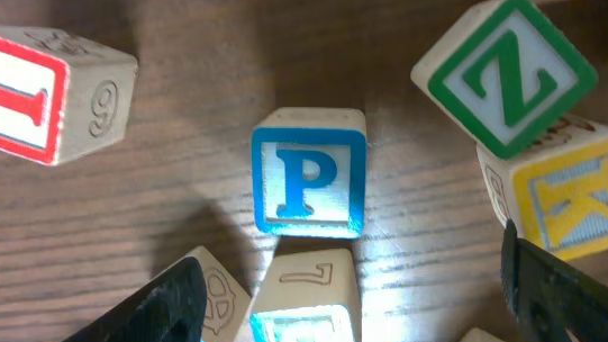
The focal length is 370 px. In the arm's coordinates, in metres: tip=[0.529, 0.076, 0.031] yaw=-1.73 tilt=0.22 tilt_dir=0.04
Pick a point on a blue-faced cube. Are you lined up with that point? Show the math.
Blue-faced cube: pixel (306, 316)
Spot straight below the gripper: (348, 222)
Error right in the image ≈ -0.010 m
Error up in the image ≈ -0.017 m
Image right, in the arm's axes = (cos(yaw), sin(yaw)) = (cos(-1.73), sin(-1.73)) = (-0.159, -0.987)
Image up, in the arm's axes = (-sin(yaw), cos(yaw)) = (0.987, -0.159)
Move = error right · image right + error up · image up = -0.010 · (-0.159, -0.987) + (-0.017) · (0.987, -0.159) = (-0.015, 0.013) m
Target = tip + move = (0.529, 0.076) + (-0.015, 0.013) = (0.514, 0.089) m
Length of the move = √((-0.015)² + 0.013²) = 0.01985 m
Lined up (within 0.02 m)? 0.01985 < 0.02, so yes
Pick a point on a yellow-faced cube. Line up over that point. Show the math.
Yellow-faced cube: pixel (565, 190)
Spot straight below the gripper: (348, 222)
Error right in the image ≈ 0.056 m
Error up in the image ≈ 0.024 m
Image right, in the arm's axes = (cos(yaw), sin(yaw)) = (cos(-1.73), sin(-1.73)) = (-0.159, -0.987)
Image up, in the arm's axes = (-sin(yaw), cos(yaw)) = (0.987, -0.159)
Move = error right · image right + error up · image up = 0.056 · (-0.159, -0.987) + 0.024 · (0.987, -0.159) = (0.015, -0.059) m
Target = tip + move = (0.529, 0.076) + (0.015, -0.059) = (0.544, 0.017) m
Length of the move = √(0.015² + (-0.059)²) = 0.061 m
Lined up to begin with (within 0.02 m)? 0.061 ≥ 0.02, so no
